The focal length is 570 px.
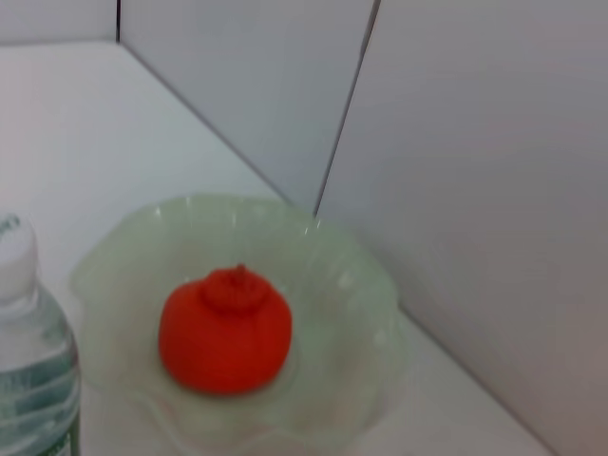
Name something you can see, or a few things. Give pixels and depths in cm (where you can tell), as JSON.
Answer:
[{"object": "clear fruit plate", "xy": [355, 284]}, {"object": "bottle", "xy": [28, 357], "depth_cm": 21.8}, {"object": "orange", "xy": [224, 330], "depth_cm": 35.3}]

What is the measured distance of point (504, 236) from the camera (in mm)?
389

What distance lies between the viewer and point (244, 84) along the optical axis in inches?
22.43

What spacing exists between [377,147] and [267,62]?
0.151 meters

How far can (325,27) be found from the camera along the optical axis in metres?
0.464

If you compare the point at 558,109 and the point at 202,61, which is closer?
the point at 558,109

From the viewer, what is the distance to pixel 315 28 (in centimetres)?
47.3

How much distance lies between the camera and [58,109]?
0.594 m

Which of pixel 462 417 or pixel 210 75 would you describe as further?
pixel 210 75

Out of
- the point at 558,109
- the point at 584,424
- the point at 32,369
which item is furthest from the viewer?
the point at 584,424

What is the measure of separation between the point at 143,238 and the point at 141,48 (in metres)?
0.395

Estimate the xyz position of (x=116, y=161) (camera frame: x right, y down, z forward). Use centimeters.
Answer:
(-18.4, -6.4, 54.8)

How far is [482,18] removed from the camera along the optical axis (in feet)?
1.181

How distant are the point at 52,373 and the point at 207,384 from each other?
14.0cm

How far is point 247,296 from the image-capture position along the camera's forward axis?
14.00 inches

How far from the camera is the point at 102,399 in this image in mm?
354

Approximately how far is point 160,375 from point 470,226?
0.234 metres

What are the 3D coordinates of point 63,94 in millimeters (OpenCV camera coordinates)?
(-264, -144, 619)
